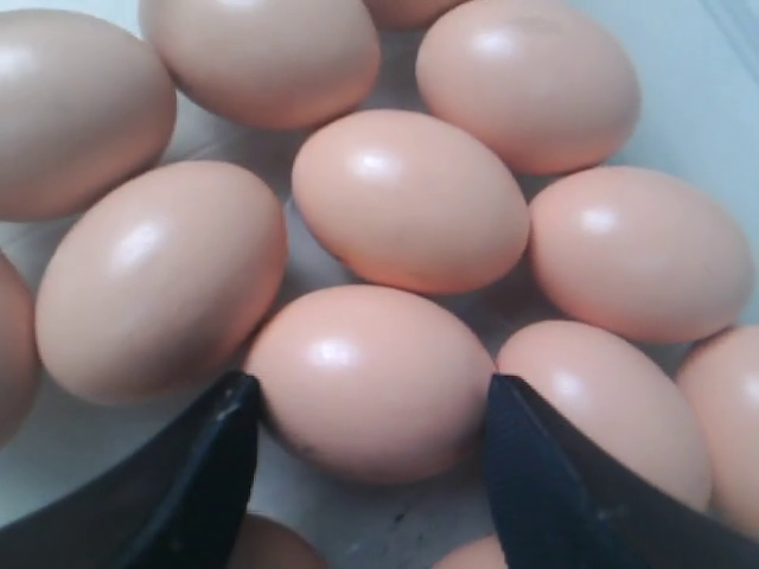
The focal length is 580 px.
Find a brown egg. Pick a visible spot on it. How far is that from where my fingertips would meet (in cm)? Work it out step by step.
Where the fingertips would meet: pixel (375, 414), depth ≈ 12.0 cm
Brown egg: pixel (164, 277), depth ≈ 10.3 cm
Forward = object depth - fingertip depth = 10.3 - 12.0 = -1.7 cm
Right of the fingertips ≈ -3.7 cm
Down from the fingertips ≈ -2.9 cm
Straight-line distance = sqrt(forward^2 + right^2 + down^2) = sqrt((-1.7)^2 + (-3.7)^2 + (-2.9)^2) = 5.0 cm
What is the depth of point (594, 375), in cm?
11.7
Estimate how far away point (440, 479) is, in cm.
14.7
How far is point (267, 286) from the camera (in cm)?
11.7
